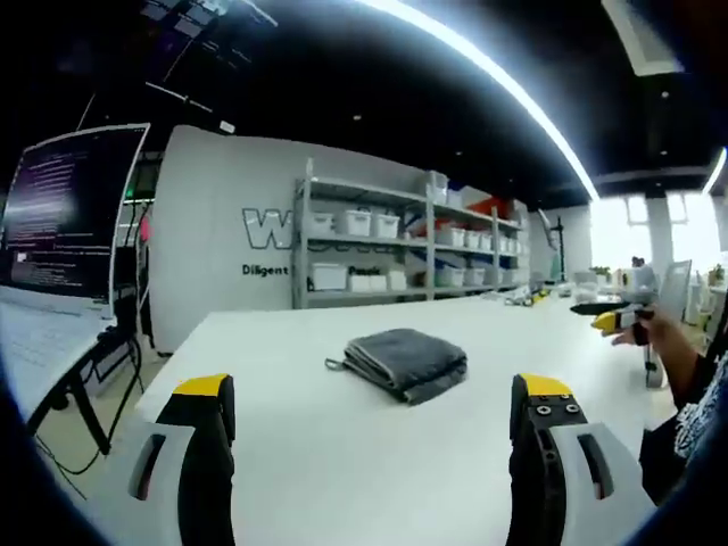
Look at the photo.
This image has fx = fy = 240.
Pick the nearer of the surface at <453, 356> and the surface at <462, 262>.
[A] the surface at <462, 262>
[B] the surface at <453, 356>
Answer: B
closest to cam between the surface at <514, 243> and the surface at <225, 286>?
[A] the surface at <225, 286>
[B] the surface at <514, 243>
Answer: A
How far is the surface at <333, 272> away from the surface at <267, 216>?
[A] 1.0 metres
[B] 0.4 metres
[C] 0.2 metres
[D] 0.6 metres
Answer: A
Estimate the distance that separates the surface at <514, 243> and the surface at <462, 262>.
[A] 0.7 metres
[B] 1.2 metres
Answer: B
